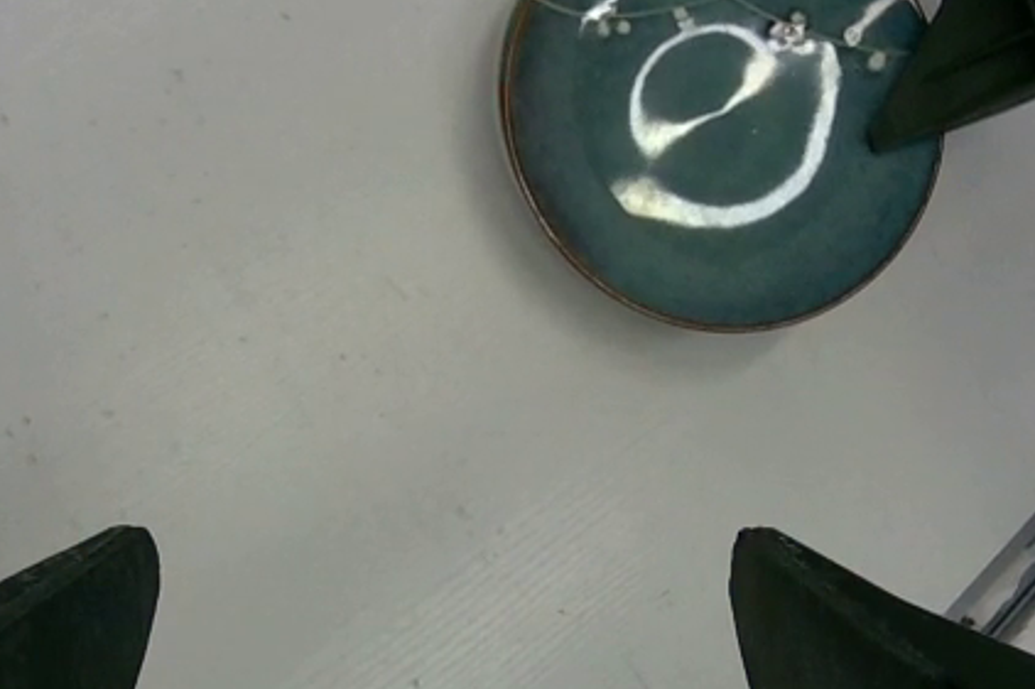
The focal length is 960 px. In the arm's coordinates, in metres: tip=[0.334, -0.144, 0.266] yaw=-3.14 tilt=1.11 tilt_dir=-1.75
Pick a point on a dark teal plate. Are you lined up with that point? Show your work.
Dark teal plate: at (717, 99)
Spot straight below the gripper: (249, 596)
Offset right in the image ~ 0.219 m
Offset up in the image ~ 0.249 m
Image right, in the arm's axes = (cos(yaw), sin(yaw)) = (cos(-3.14), sin(-3.14)) = (-1.000, -0.002)
Image up, in the arm's axes = (-sin(yaw), cos(yaw)) = (0.002, -1.000)
Move = offset right * image right + offset up * image up = 0.219 * (-1.000, -0.002) + 0.249 * (0.002, -1.000) = (-0.219, -0.249) m
New position = tip + move = (0.334, -0.144) + (-0.219, -0.249) = (0.115, -0.393) m
Length of the move = sqrt((-0.219)**2 + (-0.249)**2) = 0.332 m
Lined up (within 0.02 m)? 0.332 >= 0.02, so no
